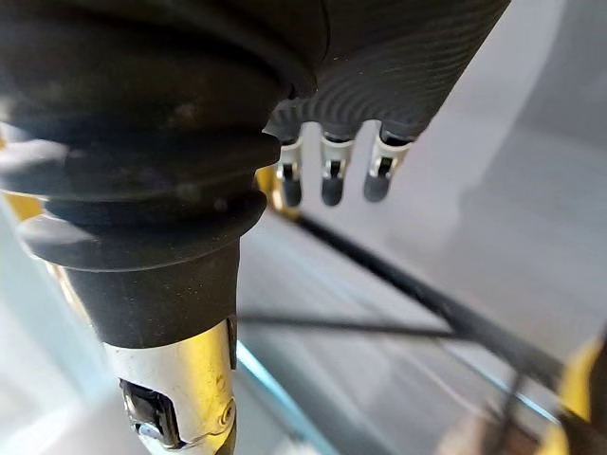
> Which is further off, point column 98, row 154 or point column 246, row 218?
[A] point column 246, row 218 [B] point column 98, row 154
[A]
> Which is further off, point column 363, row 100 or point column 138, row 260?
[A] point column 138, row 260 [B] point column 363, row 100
[B]
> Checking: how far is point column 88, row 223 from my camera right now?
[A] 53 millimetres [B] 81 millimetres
[A]
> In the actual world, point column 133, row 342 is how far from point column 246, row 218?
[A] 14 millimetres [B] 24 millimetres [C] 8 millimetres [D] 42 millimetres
[D]
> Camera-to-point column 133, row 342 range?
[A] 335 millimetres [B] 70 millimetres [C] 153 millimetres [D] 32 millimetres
[B]
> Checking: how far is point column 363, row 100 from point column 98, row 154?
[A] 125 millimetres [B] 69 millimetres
[B]
